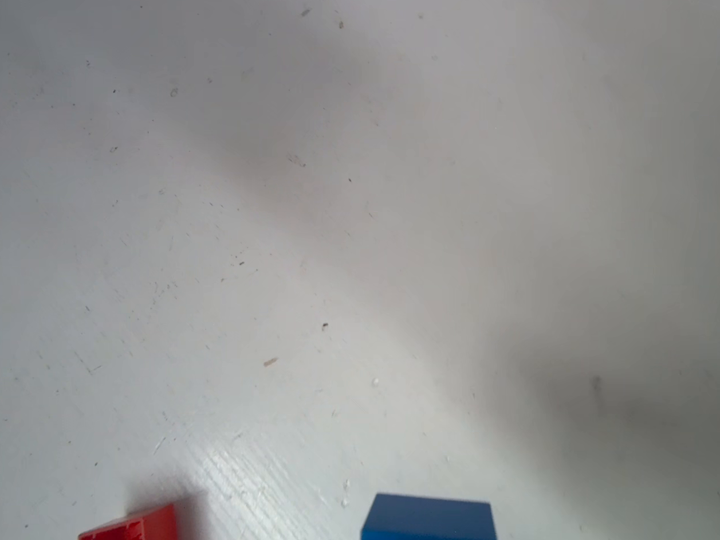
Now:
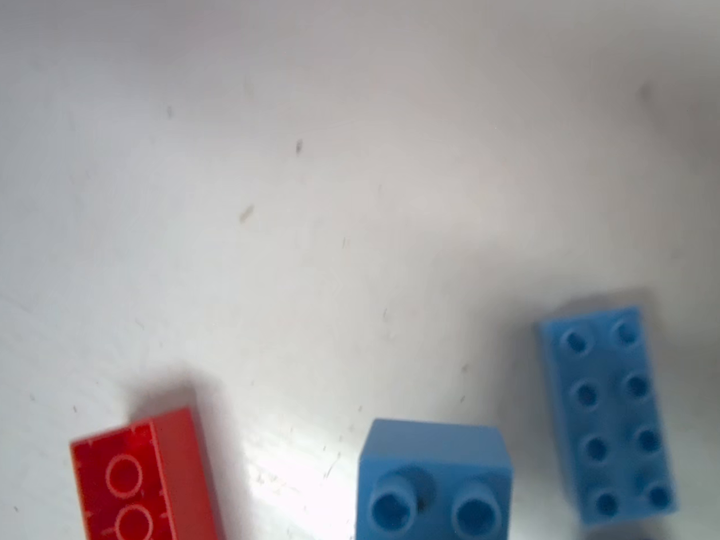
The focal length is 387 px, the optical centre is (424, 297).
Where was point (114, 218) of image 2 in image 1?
[171, 329]
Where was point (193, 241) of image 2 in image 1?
[222, 370]
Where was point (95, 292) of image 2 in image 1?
[137, 380]
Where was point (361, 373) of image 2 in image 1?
[312, 523]
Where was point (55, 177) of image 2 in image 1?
[139, 281]
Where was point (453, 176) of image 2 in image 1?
[430, 395]
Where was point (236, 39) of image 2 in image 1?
[305, 230]
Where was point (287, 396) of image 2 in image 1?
[250, 519]
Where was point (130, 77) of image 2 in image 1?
[220, 228]
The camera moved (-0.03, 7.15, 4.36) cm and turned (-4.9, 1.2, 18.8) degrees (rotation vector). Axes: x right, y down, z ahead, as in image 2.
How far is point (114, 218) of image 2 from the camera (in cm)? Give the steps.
Same point in image 1: (171, 329)
Lens distortion: small
With the camera's turn undone = (171, 329) rotated by (4.9, -1.2, -18.8) degrees = (181, 378)
Parallax in y = 378 - 218 = 160 px
Pixels from centre = 378 - 297 = 81 px
Depth = (focal length · move down - pixels from centre · move ahead) / parallax = (387 · 7.15 - 81 · 4.36) / 160 = (2767.05 - 353.16) / 160 = 2413.89 / 160 = 15.1 cm
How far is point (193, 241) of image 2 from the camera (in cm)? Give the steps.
Same point in image 1: (222, 370)
Lens distortion: small
With the camera's turn undone = (222, 370) rotated by (4.9, -1.2, -18.8) degrees = (245, 399)
Parallax in y = 399 - 241 = 158 px
Pixels from centre = 399 - 297 = 102 px
Depth = (focal length · move down - pixels from centre · move ahead) / parallax = (387 · 7.15 - 102 · 4.36) / 158 = (2767.05 - 444.72) / 158 = 2322.33 / 158 = 14.7 cm
